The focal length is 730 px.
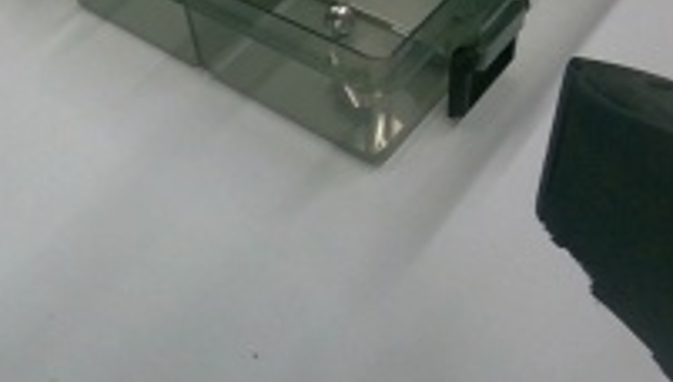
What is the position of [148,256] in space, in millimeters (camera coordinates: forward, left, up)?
(184, 48, -17)

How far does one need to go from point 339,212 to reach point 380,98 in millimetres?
32

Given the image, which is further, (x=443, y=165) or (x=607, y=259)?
(x=443, y=165)

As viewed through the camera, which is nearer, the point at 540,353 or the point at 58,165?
the point at 540,353

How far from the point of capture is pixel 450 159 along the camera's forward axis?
0.20 meters

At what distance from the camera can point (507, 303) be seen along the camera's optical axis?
6.92 inches

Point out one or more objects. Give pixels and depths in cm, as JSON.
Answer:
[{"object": "small screw", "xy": [343, 18], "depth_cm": 22.2}]

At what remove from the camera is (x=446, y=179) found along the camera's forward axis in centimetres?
19.5

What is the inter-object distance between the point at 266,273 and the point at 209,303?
0.02 meters

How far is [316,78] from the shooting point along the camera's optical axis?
18.6 cm

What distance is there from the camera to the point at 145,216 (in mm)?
191

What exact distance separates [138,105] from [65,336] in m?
0.08

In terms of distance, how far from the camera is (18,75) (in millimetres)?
224

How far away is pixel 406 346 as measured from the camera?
17.0cm

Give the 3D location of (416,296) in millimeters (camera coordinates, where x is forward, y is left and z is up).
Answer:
(177, -17, -24)

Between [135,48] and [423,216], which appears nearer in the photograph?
[423,216]

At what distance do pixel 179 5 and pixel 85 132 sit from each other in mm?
48

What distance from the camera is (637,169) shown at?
3.57 inches
